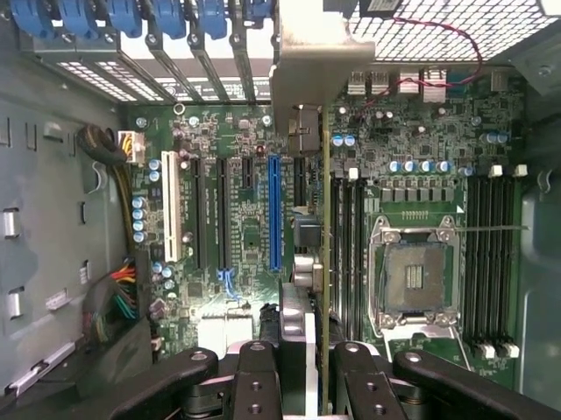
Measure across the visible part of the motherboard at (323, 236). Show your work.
Real size ≈ 31.5 cm
Edge pixels: (135, 240), (518, 232)
Apparent size = √((518 - 135)² + (240 - 232)²) = 383 px
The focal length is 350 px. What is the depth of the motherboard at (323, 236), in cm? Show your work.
Distance from the camera = focal length × real size / apparent size = 350 × 31.5 / 383 = 28.8 cm
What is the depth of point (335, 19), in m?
0.087
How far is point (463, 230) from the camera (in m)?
0.273
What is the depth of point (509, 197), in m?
0.280
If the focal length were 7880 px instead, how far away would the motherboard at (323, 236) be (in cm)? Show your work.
Distance from the camera = focal length × real size / apparent size = 7880 × 31.5 / 383 = 648.1 cm
